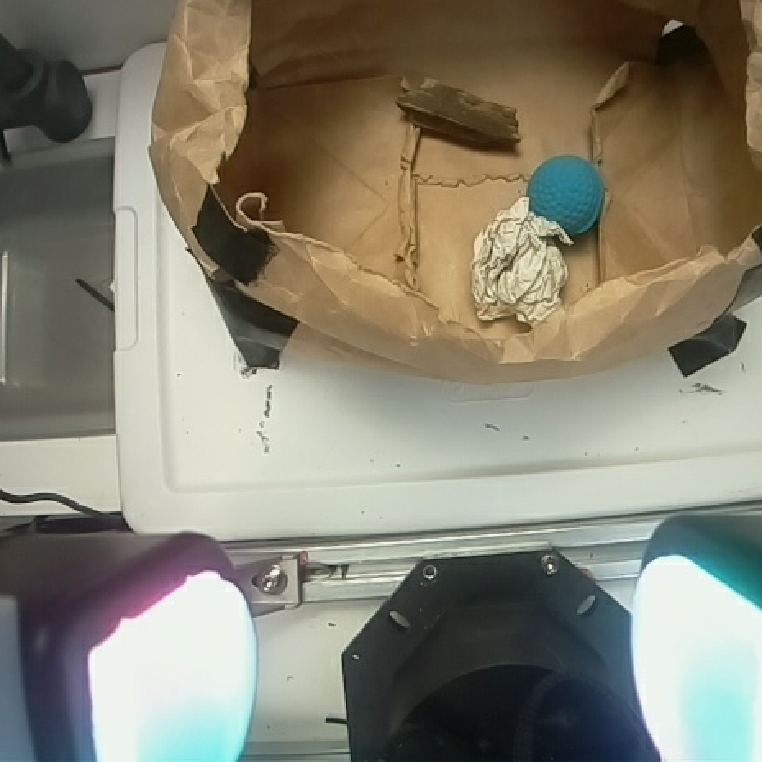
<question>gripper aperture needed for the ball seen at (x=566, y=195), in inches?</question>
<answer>around 1.5 in</answer>
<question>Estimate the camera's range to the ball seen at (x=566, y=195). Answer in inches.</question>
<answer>around 10.3 in</answer>
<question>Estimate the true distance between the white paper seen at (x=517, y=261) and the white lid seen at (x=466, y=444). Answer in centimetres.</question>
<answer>around 9.7 cm</answer>
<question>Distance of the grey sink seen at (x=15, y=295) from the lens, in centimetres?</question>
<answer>around 31.7 cm</answer>
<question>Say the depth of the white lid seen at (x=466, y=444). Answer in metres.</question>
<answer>around 0.284 m</answer>
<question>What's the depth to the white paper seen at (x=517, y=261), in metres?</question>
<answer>around 0.263 m</answer>
